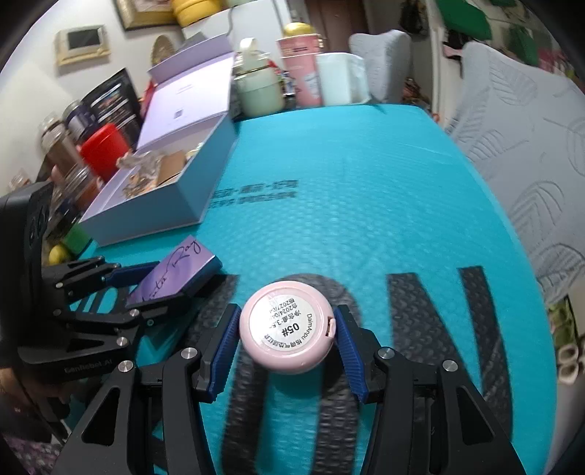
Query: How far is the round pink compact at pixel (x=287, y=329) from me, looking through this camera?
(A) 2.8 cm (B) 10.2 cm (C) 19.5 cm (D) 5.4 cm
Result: B
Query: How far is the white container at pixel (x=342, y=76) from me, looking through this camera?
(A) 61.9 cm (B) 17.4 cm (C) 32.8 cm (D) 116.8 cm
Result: C
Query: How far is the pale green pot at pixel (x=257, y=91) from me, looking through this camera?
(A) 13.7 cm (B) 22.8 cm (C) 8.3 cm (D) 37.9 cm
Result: D
